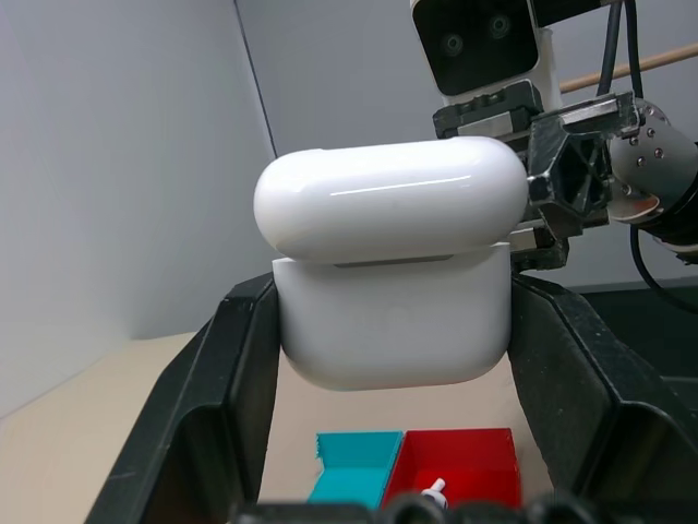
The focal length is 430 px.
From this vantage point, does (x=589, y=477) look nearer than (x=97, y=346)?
Yes

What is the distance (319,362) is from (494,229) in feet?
0.14

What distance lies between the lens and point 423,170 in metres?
0.07

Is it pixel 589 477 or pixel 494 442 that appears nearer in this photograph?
pixel 589 477

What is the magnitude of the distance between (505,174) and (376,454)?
292 mm

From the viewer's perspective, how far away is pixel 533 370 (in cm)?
8.2

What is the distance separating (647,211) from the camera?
25.4 centimetres

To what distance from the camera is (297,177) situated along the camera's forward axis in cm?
7.3

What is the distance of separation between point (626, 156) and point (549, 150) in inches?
7.30

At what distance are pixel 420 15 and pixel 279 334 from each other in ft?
0.43

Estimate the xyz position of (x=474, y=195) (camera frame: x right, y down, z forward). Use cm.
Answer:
(2.1, -1.1, 7.1)

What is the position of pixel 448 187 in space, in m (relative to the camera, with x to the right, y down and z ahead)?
(0.016, -0.013, 0.071)

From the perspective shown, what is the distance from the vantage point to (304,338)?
89 millimetres

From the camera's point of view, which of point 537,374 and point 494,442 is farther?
point 494,442

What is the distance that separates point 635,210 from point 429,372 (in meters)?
0.23

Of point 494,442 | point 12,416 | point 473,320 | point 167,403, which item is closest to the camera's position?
point 167,403

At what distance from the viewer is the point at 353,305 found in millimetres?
87

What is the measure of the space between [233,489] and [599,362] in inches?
2.32

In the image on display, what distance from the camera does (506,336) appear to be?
90mm

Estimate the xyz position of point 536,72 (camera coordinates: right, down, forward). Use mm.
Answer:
(66, -68, 150)

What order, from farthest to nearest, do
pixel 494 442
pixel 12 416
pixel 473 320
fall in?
pixel 12 416
pixel 494 442
pixel 473 320

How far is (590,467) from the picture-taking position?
0.208 feet

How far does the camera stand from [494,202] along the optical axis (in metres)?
0.07
